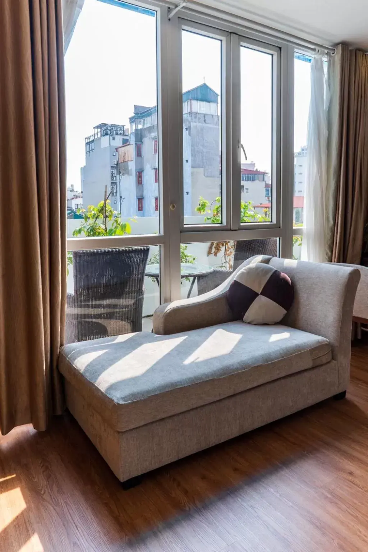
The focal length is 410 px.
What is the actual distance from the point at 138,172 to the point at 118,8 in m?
0.99

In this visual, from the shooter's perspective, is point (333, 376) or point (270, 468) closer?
point (270, 468)

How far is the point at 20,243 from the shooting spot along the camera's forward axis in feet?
6.60

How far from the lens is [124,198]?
104 inches

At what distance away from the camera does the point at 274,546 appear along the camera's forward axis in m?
1.37

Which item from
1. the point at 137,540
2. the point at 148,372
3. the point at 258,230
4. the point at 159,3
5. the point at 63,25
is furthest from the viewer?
the point at 258,230

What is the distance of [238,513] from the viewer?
5.01ft

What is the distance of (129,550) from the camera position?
1365mm

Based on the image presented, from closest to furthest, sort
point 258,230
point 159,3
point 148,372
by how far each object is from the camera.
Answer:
point 148,372 < point 159,3 < point 258,230

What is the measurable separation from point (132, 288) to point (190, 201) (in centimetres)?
77

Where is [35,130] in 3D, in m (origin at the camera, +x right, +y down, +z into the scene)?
(-0.73, -0.71, 2.01)

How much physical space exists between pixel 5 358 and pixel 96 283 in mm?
720

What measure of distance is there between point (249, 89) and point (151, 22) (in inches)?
35.9

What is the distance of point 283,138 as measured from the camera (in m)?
3.39

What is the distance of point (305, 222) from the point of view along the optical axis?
11.5ft

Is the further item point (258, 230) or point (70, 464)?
point (258, 230)

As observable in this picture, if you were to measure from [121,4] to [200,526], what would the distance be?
2.83m

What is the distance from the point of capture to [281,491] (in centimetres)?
164

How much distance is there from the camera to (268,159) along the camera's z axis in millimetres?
3398

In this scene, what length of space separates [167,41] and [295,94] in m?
1.31

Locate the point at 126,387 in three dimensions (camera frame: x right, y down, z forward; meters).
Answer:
(-0.23, 0.45, 1.66)

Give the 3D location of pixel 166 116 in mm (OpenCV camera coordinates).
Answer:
(-113, -1053, 2711)

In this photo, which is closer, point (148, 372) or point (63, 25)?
point (148, 372)
